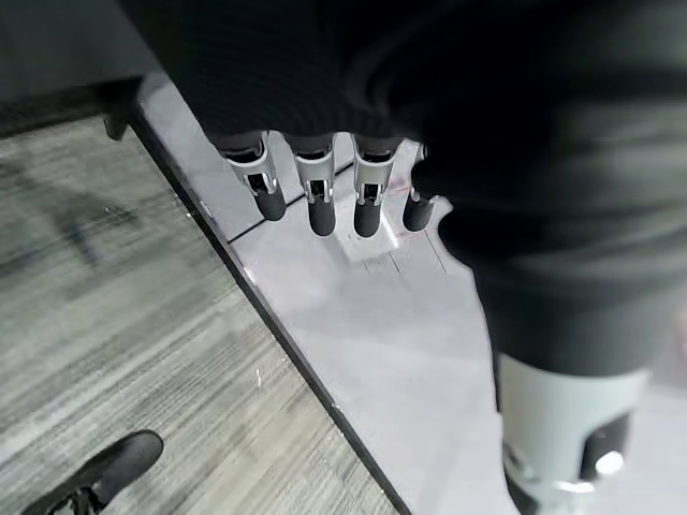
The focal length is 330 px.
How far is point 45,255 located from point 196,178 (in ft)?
0.890

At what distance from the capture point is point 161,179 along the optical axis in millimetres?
620

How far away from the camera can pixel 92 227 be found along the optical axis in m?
0.546

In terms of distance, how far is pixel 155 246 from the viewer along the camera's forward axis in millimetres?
604

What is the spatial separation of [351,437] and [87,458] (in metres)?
0.552

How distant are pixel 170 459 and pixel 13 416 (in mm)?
235

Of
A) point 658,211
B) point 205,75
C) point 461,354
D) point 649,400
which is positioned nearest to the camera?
point 658,211

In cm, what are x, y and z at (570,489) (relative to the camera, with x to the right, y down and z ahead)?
(4.9, 4.8, 7.5)

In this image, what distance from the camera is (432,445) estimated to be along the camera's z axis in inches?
26.44

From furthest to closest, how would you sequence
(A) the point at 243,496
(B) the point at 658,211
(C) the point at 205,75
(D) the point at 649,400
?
(A) the point at 243,496, (D) the point at 649,400, (C) the point at 205,75, (B) the point at 658,211

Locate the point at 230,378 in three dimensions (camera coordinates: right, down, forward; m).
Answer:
(-0.242, 0.202, 0.674)

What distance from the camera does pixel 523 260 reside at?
0.054 m

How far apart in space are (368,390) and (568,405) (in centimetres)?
67.7

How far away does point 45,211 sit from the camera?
0.507 meters

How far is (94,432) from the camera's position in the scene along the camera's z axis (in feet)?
1.701

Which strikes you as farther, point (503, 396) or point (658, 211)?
point (503, 396)

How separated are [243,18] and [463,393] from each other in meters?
0.564

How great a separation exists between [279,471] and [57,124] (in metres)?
0.763

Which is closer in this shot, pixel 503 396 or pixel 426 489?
pixel 503 396

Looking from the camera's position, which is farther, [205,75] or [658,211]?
[205,75]

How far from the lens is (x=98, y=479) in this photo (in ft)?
1.625

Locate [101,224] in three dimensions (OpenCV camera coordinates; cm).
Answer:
(-41.1, -8.8, 55.4)

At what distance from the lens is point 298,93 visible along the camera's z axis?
0.071m
